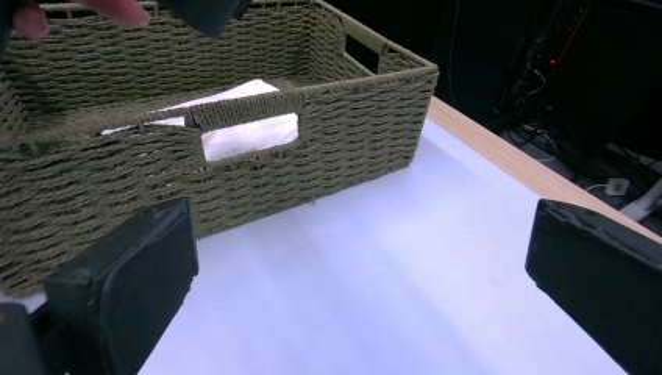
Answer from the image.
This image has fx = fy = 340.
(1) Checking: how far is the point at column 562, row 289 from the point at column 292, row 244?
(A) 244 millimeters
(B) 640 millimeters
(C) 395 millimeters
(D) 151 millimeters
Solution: (A) 244 millimeters
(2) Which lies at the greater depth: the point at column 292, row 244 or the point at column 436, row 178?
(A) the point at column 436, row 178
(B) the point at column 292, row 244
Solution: (A) the point at column 436, row 178
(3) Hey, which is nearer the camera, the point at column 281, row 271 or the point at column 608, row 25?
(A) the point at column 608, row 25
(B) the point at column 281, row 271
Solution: (B) the point at column 281, row 271
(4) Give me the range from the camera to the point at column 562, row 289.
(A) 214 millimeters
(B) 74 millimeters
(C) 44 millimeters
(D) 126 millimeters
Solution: (B) 74 millimeters
